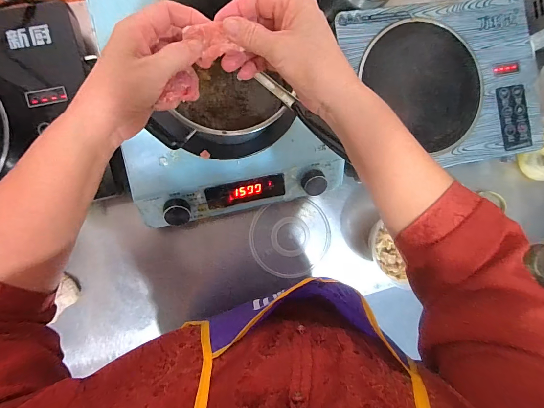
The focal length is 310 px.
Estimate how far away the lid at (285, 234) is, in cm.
55.0
